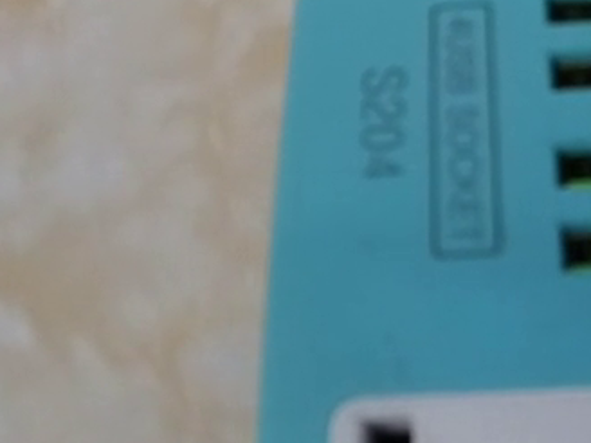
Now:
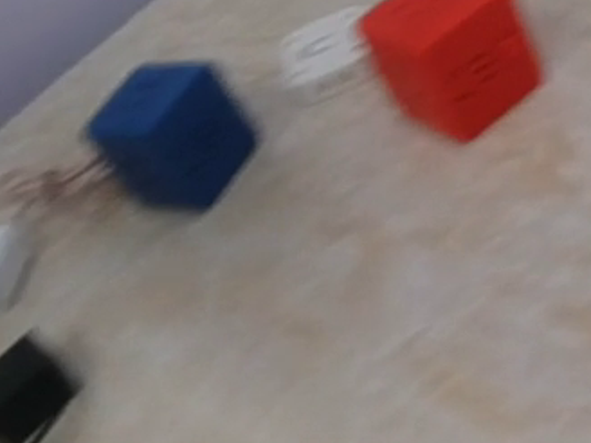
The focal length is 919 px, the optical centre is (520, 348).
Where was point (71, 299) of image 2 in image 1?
out of view
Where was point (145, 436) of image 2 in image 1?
out of view
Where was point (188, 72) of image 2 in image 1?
out of view
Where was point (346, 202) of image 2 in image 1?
out of view
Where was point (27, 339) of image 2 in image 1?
out of view
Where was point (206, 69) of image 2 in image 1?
out of view
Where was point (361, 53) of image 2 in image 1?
out of view
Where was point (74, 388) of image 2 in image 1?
out of view
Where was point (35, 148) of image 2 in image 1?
out of view
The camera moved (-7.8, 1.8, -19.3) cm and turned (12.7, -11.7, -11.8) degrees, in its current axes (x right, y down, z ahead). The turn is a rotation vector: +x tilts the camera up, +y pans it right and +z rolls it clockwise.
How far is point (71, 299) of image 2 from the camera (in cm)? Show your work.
Same point in image 1: out of view, so can't triangulate
Depth ≈ 46.7 cm
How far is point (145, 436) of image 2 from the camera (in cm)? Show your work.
Same point in image 1: out of view, so can't triangulate
Depth ≈ 38.9 cm
